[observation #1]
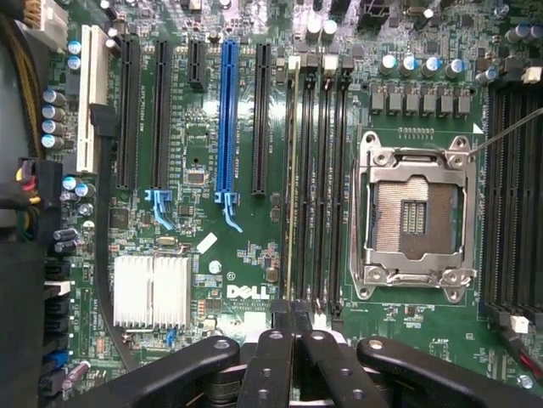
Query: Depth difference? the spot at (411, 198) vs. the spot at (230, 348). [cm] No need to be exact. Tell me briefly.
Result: Around 11 centimeters, I think.
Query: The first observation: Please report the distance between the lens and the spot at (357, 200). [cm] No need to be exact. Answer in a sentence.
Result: The spot at (357, 200) sits about 20 centimeters away.
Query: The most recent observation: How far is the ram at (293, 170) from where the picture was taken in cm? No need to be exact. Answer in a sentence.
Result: It's 20 centimeters away.
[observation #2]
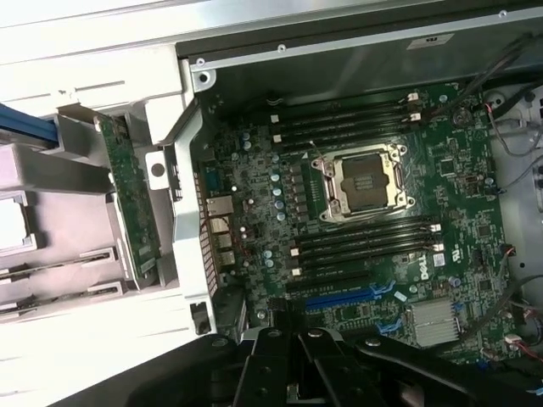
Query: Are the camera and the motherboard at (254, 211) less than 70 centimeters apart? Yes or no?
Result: Yes
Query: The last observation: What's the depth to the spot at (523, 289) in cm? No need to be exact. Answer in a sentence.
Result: That's 37 centimeters.
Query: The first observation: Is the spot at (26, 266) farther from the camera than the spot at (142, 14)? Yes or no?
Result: No
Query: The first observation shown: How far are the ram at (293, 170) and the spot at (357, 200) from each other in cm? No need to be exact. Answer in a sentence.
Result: My estimate is 4 centimeters.
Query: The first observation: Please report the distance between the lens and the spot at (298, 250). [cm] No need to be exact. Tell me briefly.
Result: Maybe 20 centimeters.
